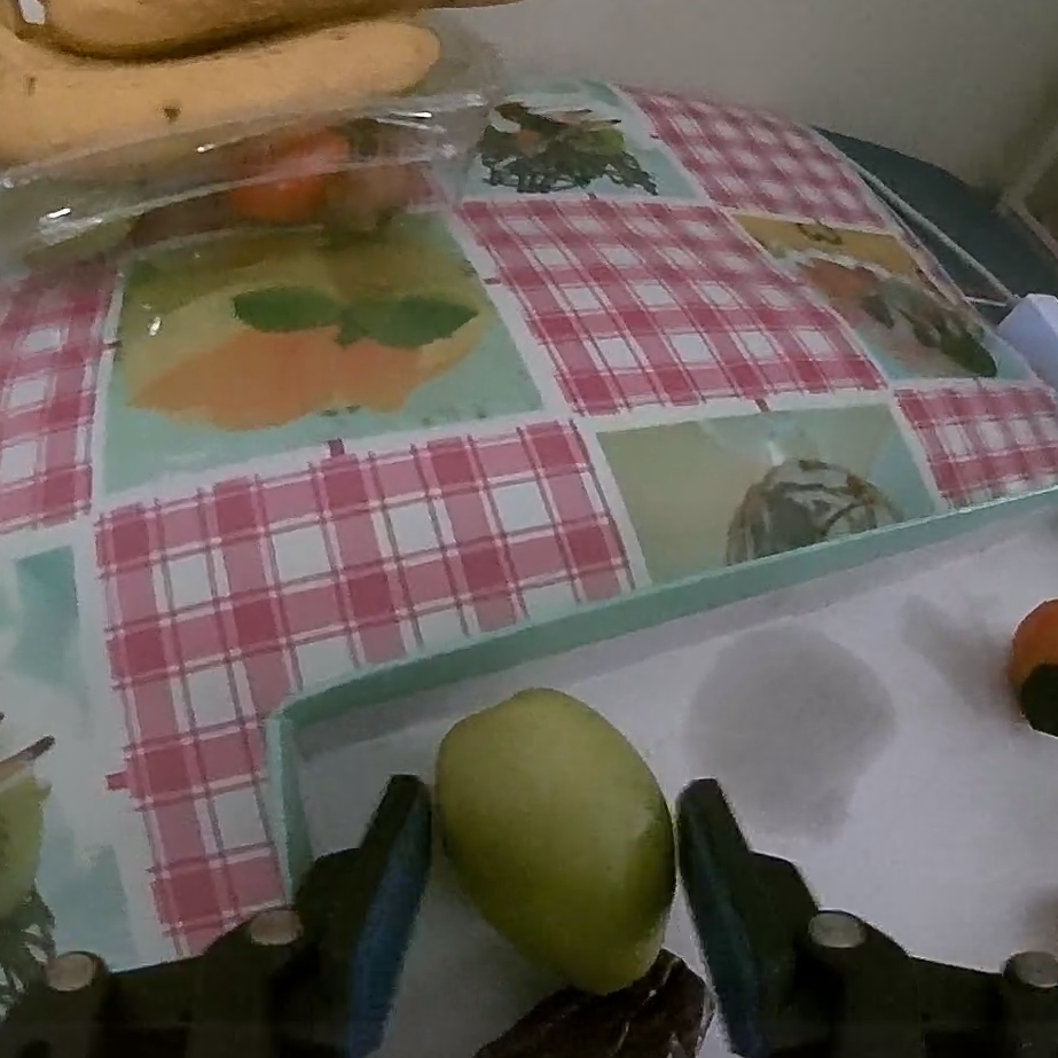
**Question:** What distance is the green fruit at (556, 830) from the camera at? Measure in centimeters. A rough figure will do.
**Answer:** Around 10 centimeters.

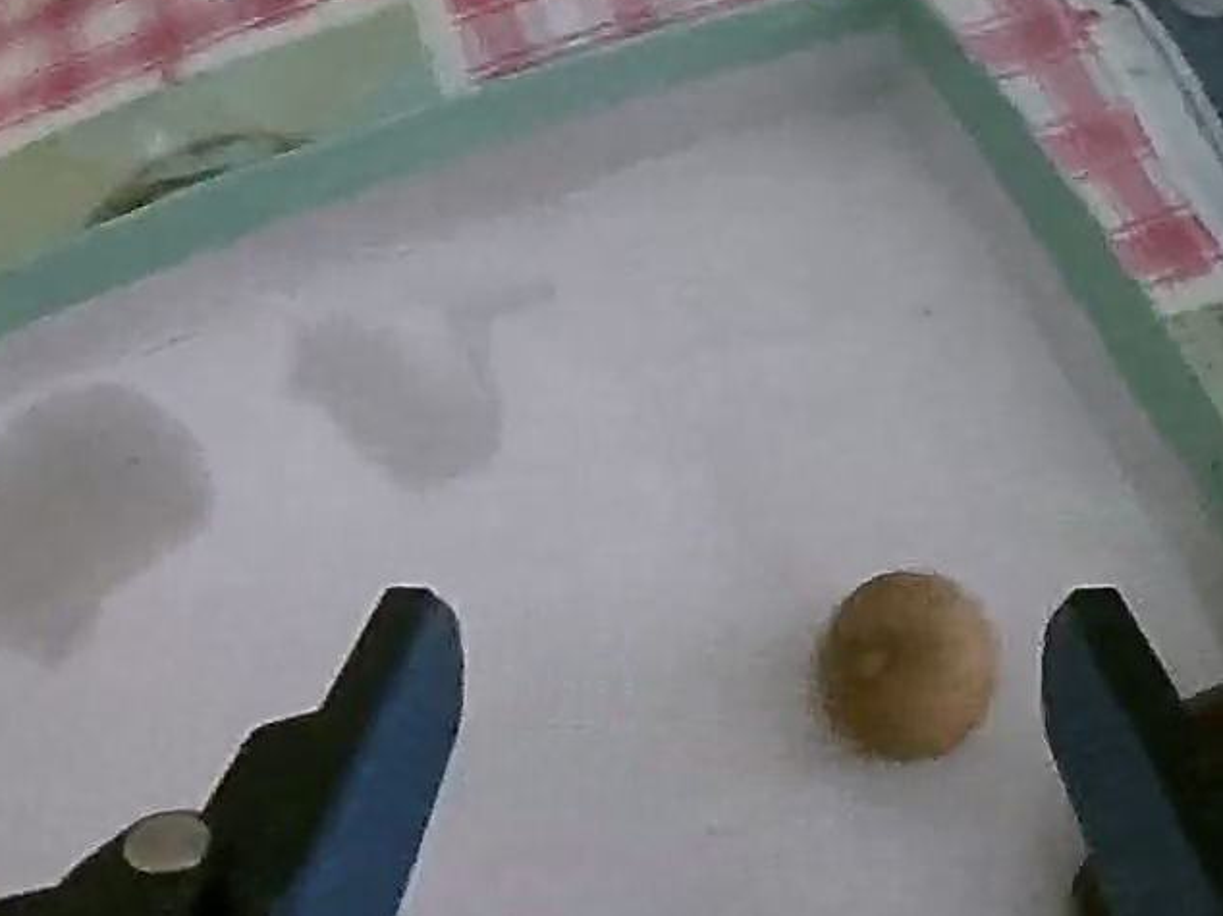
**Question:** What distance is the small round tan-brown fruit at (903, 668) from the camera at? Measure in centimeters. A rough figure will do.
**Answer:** Around 15 centimeters.

